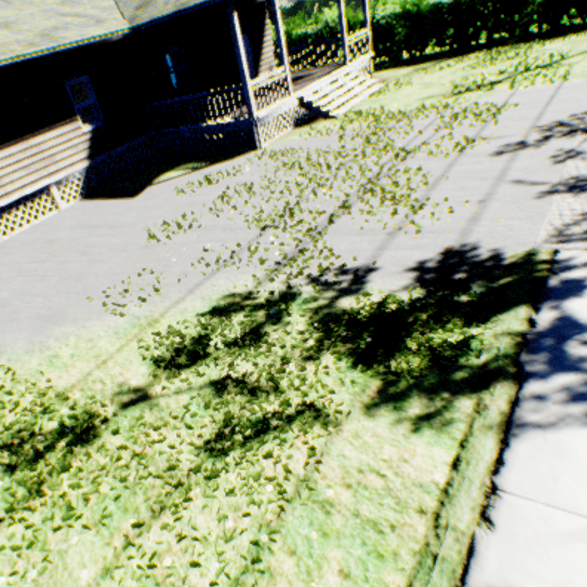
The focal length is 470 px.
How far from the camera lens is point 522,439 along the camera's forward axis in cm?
444

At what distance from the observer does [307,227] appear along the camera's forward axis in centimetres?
986

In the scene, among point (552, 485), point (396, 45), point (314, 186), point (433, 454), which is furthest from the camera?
point (396, 45)

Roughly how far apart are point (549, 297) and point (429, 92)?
14.3 m

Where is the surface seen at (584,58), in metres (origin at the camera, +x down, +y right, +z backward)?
(-7.46, 9.16, -17.60)

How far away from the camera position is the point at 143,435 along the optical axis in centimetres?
530

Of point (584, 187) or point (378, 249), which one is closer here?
point (378, 249)

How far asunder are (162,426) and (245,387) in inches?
43.8

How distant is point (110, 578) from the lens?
3782 millimetres

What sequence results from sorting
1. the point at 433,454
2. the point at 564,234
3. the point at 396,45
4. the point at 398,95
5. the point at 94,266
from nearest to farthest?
the point at 433,454
the point at 564,234
the point at 94,266
the point at 398,95
the point at 396,45

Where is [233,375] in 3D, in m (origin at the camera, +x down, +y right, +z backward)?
(1.08, -0.80, -6.03)

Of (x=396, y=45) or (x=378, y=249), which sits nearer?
(x=378, y=249)

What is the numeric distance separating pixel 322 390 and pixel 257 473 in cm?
136

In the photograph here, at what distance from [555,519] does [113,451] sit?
4247 mm

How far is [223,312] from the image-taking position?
7.41 metres

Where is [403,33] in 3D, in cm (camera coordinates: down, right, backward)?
(-1295, 526, -2614)

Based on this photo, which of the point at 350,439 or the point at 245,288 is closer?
the point at 350,439

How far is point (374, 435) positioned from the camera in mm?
4836

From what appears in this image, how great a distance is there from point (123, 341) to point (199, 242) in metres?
3.67

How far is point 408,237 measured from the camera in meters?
8.59

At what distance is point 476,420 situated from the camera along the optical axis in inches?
187

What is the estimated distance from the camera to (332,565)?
3703 millimetres

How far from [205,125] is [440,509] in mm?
15683
